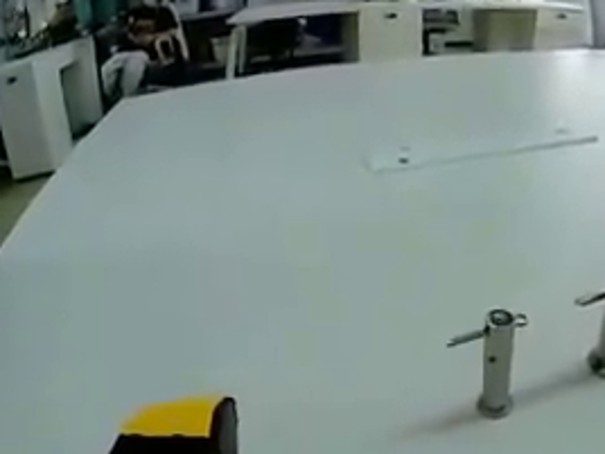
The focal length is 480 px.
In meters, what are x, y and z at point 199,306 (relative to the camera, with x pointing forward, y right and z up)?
(0.339, -0.077, -0.055)

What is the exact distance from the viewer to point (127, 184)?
0.560 metres

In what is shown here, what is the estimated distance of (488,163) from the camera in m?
0.475

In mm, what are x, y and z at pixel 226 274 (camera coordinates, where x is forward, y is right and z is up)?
(368, -60, -36)

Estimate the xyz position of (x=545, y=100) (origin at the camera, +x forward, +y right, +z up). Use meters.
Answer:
(0.663, 0.374, 0.202)

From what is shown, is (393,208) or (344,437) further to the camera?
(393,208)

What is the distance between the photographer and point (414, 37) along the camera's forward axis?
285.4cm

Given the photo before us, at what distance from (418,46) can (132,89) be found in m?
2.503

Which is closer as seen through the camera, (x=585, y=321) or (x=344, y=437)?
(x=344, y=437)

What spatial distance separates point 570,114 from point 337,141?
0.340m

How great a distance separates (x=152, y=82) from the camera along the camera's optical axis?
13.954ft

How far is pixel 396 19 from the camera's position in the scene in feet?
9.198

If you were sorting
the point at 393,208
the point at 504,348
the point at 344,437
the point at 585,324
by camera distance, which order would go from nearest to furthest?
the point at 504,348, the point at 344,437, the point at 585,324, the point at 393,208

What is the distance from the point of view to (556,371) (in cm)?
22.7

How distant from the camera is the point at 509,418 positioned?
0.210 metres

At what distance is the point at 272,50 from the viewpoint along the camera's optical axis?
398.4cm

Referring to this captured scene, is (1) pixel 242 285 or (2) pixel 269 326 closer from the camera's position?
(2) pixel 269 326

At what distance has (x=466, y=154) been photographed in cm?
50.6

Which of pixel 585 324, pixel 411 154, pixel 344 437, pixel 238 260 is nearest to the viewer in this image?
pixel 344 437

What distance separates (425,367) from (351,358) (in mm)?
44

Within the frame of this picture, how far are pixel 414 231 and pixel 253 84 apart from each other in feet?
2.133

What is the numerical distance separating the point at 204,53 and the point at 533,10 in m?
3.442

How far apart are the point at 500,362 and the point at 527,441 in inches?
1.83
